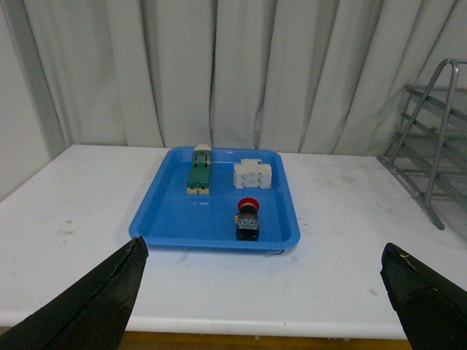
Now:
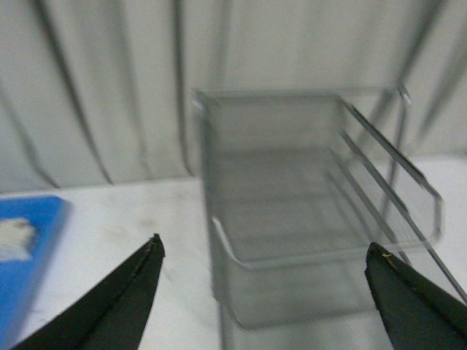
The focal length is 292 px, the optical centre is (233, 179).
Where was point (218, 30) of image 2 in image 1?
[330, 18]
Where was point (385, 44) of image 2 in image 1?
out of view
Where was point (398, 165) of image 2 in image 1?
out of view
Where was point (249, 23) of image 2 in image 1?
[355, 14]
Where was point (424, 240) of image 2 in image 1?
out of view
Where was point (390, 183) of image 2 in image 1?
out of view
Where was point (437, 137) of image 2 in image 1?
out of view
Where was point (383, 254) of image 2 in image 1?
on the gripper
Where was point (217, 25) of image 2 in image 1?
[330, 14]
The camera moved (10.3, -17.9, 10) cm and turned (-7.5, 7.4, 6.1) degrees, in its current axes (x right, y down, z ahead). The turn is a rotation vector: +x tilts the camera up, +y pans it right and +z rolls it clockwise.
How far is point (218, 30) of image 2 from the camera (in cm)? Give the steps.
In image 1: (330, 18)
Lens distortion: small
With the camera's turn undone = (330, 18) rotated by (7.5, -7.4, -6.1) degrees = (276, -38)
Shift in y = -38 − 30 = -68 px
Pixels from centre = -38 − 179 = -217 px
Depth = (focal length × move down − pixels from centre × move ahead) ÷ shift = (292 × (-17.9) − (-217) × 10) ÷ (-68) = (-5226.8 − (-2170)) ÷ (-68) = -3056.8 ÷ (-68) = 45.0 cm
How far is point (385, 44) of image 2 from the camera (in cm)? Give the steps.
In image 1: out of view, so can't triangulate
Depth ≈ 50.1 cm
